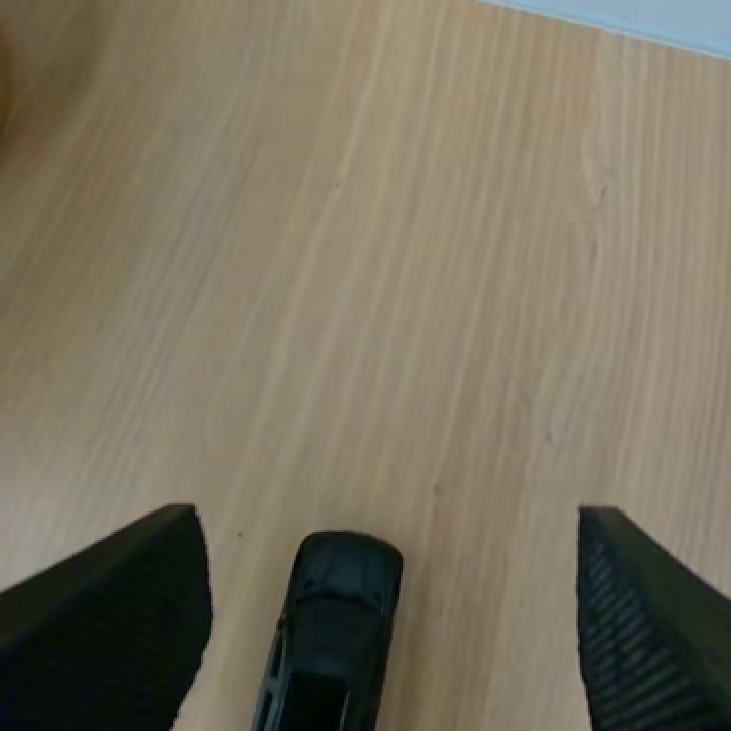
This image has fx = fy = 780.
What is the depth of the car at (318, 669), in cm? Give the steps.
True size ≈ 2.7 cm
Edges: (268, 660), (381, 682)
Apparent size = sqrt((381 - 268)^2 + (682 - 660)^2) = 115 px
Depth = focal length * true size / apparent size = 780 * 2.7 / 115 = 18.3 cm
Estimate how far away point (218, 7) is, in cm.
27.9
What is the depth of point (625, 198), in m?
0.27
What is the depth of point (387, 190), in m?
0.26
